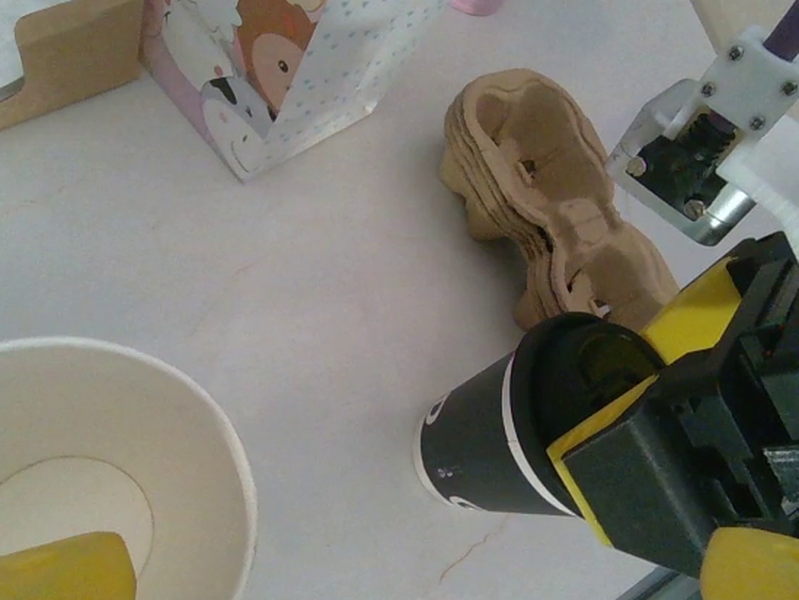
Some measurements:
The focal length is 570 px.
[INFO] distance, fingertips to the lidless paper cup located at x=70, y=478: 18.0 cm
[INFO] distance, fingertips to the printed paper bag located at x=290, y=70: 22.1 cm
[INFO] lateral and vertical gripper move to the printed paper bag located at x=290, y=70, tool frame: 5.3 cm to the left and 7.3 cm up
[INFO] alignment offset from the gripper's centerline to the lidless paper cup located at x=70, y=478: 13.1 cm to the left and 6.8 cm down
